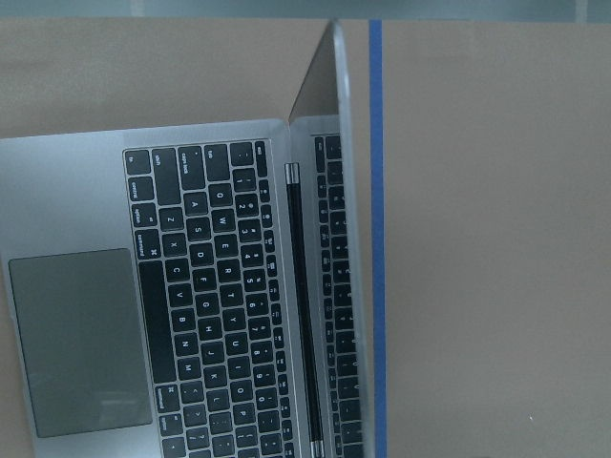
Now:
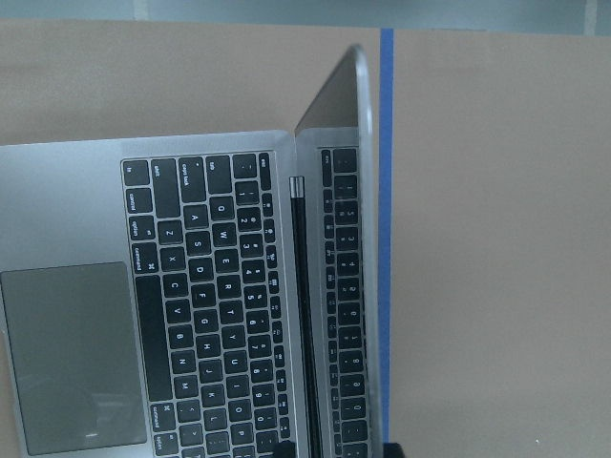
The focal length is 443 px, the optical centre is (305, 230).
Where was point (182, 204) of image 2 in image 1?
[183, 192]
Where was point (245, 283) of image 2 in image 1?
[244, 267]
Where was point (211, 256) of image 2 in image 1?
[211, 241]
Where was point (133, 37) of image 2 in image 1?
[132, 33]
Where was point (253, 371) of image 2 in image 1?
[253, 353]
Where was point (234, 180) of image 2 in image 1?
[232, 168]
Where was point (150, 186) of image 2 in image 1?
[151, 175]
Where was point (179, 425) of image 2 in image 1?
[182, 406]
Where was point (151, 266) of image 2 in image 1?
[153, 252]
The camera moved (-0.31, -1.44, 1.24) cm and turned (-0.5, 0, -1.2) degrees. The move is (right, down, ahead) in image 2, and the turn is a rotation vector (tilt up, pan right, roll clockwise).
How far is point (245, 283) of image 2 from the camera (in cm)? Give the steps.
Match in image 1: (244, 267)
Lens distortion: small
With the camera's turn undone = (244, 267) rotated by (0.5, 0, 1.2) degrees = (243, 262)
Disparity in y = 262 - 283 = -21 px
Pixels from centre = 262 - 230 = 32 px
Depth = (focal length * move down - pixels from centre * move ahead) / disparity = (443 * (-1.44) - 32 * 1.24) / (-21) = (-637.92 - 39.68) / (-21) = -677.6 / (-21) = 32.3 cm
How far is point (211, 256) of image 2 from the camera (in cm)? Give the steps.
Match in image 1: (211, 241)
Lens distortion: small
With the camera's turn undone = (211, 241) rotated by (0.5, 0, 1.2) degrees = (211, 235)
Disparity in y = 235 - 256 = -21 px
Pixels from centre = 235 - 230 = 5 px
Depth = (focal length * move down - pixels from centre * move ahead) / disparity = (443 * (-1.44) - 5 * 1.24) / (-21) = (-637.92 - 6.2) / (-21) = -644.12 / (-21) = 30.7 cm
